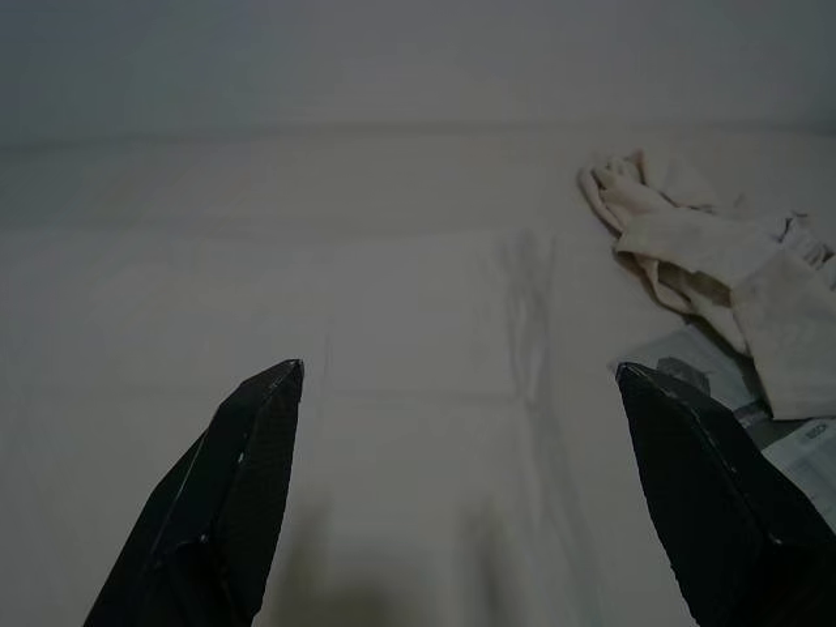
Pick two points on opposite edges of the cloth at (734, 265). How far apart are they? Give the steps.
Physical span: about 14.5 cm
Edge pixels: (686, 314), (787, 213)
Span in the image = sqrt((787 - 686)^2 + (314 - 213)^2) = 143 px
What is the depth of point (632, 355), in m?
0.486
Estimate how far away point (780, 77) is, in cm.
84.0
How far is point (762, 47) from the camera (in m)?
0.811
